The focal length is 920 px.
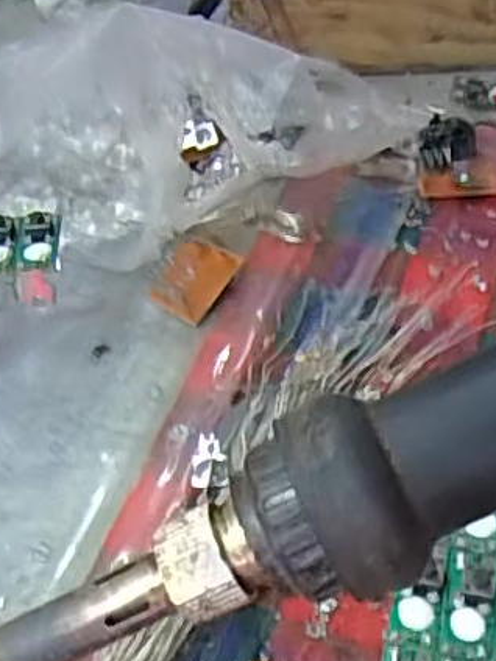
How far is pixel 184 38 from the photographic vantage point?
0.253 meters

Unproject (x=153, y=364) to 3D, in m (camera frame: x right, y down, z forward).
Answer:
(-0.024, 0.009, 0.236)

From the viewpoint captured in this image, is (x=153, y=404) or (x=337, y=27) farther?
(x=337, y=27)

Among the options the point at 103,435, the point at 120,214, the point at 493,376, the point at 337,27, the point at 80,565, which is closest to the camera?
the point at 493,376

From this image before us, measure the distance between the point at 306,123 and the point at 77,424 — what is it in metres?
0.103

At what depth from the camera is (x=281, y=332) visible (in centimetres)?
22.4

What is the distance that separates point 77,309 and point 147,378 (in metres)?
0.034

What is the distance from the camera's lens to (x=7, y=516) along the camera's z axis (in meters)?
0.206

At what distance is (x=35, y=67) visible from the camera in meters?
0.300

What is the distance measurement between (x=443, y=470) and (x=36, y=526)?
12.7 cm

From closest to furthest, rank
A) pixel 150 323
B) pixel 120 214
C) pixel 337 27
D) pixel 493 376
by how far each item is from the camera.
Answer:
1. pixel 493 376
2. pixel 150 323
3. pixel 120 214
4. pixel 337 27

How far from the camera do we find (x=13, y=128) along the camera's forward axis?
11.41 inches

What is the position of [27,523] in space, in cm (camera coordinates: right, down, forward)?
(-4.9, 4.3, 20.5)

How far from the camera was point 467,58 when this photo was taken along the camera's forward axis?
12.78 inches

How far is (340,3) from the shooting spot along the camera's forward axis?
309mm

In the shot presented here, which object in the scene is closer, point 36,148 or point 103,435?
point 103,435

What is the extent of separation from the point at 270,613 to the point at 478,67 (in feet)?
0.724

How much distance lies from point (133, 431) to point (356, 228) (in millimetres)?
91

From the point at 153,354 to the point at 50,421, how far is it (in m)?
0.032

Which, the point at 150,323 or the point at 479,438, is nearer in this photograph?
the point at 479,438

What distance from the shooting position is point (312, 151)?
0.832 feet

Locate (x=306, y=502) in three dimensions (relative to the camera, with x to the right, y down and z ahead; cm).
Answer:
(0.6, 1.8, 9.8)

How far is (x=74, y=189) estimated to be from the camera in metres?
0.280
